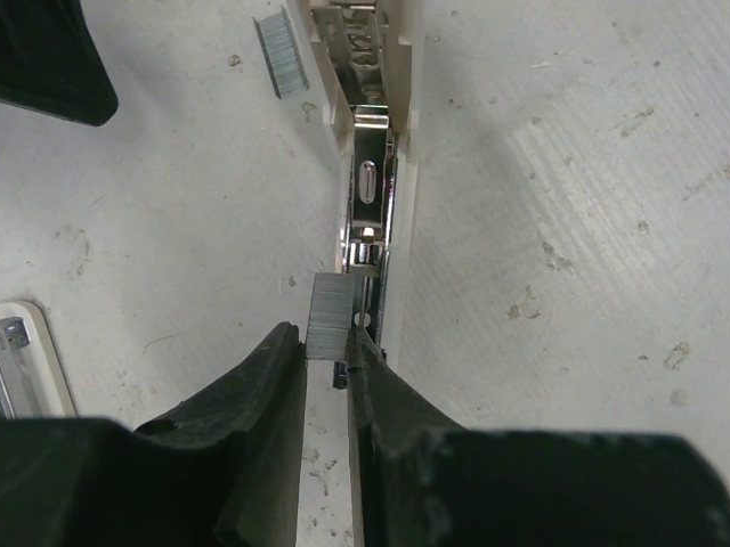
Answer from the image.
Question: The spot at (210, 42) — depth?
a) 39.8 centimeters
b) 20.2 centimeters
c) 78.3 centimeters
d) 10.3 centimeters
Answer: b

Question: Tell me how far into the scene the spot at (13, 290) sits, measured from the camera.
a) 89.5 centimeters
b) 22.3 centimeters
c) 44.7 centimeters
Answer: b

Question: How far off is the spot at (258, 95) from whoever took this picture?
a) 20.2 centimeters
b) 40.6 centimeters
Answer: a

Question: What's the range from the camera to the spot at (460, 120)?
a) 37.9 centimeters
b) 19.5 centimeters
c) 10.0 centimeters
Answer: b

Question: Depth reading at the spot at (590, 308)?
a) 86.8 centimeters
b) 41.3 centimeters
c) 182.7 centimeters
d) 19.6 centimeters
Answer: d

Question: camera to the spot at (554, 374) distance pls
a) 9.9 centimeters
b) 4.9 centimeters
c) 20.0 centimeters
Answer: c

